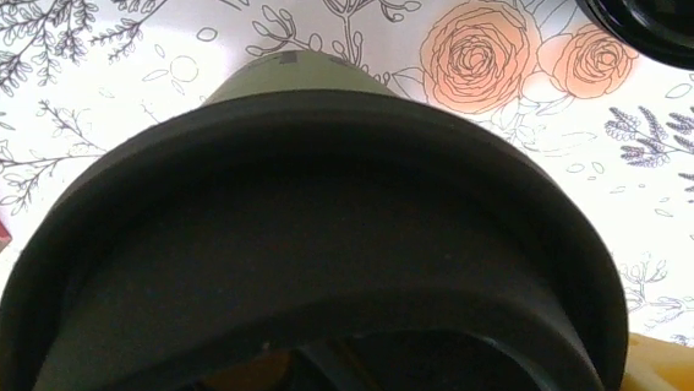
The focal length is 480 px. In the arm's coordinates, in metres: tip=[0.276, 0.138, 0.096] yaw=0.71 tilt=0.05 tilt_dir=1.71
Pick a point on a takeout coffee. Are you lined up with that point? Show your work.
Takeout coffee: at (315, 235)
Going straight down, the gripper lands at: (300, 167)
Offset right in the picture ≈ -0.001 m
Offset up in the picture ≈ 0.040 m (measured in the arm's xy plane; from this camera angle, the point appears below the landing spot)
Picture right, in the arm's axes = (cos(yaw), sin(yaw)) = (cos(0.71), sin(0.71)) = (0.758, 0.652)
Picture up, in the arm's axes = (-sin(yaw), cos(yaw)) = (-0.652, 0.758)
Move = offset right × picture right + offset up × picture up = -0.001 × (0.758, 0.652) + 0.040 × (-0.652, 0.758) = (-0.027, 0.030) m
Goal = tip + move = (0.276, 0.138) + (-0.027, 0.030) = (0.249, 0.168) m
Distance to move = √((-0.027)² + 0.030²) = 0.040 m
Lined up (within 0.02 m)? 0.040 ≥ 0.02, so no
